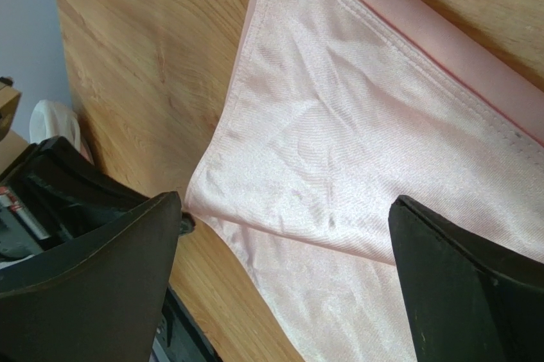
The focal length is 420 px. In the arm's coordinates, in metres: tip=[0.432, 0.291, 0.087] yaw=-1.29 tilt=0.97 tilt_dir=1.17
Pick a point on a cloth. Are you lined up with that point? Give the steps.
Cloth: at (379, 112)
Where the gripper would land if lowered straight down: (394, 155)
Error right in the image ≈ -0.009 m
Error up in the image ≈ 0.019 m
Image right, in the arm's axes = (cos(yaw), sin(yaw)) = (cos(-1.29), sin(-1.29)) = (0.277, -0.961)
Image up, in the arm's axes = (-sin(yaw), cos(yaw)) = (0.961, 0.277)
Move = error right · image right + error up · image up = -0.009 · (0.277, -0.961) + 0.019 · (0.961, 0.277) = (0.016, 0.014) m
Target = tip + move = (0.432, 0.291) + (0.016, 0.014) = (0.448, 0.305) m
Distance to move = √(0.016² + 0.014²) = 0.021 m
Lined up (within 0.02 m)? 0.021 ≥ 0.02, so no
